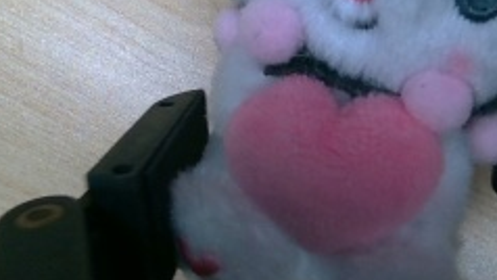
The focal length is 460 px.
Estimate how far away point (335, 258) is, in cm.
6.2
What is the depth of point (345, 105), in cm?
6.1
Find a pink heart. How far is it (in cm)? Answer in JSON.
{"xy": [335, 166], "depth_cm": 5.8}
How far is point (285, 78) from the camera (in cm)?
6.2
